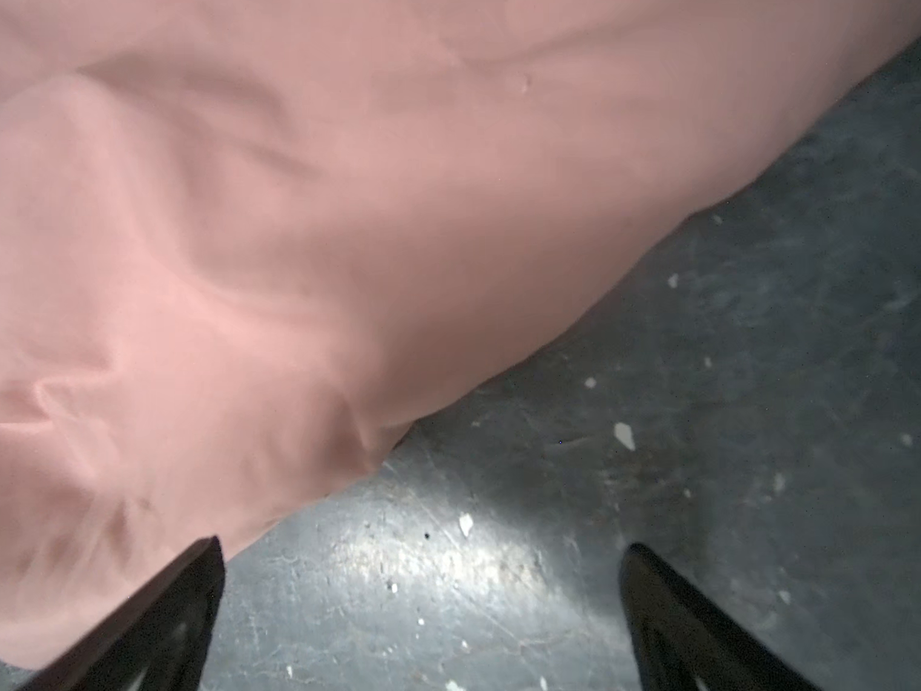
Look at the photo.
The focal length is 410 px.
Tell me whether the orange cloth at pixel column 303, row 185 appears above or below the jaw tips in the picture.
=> Above.
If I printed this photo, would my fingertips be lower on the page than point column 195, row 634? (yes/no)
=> No.
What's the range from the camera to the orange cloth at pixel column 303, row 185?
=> About 11.6 cm.
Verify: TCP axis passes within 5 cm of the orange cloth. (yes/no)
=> No.
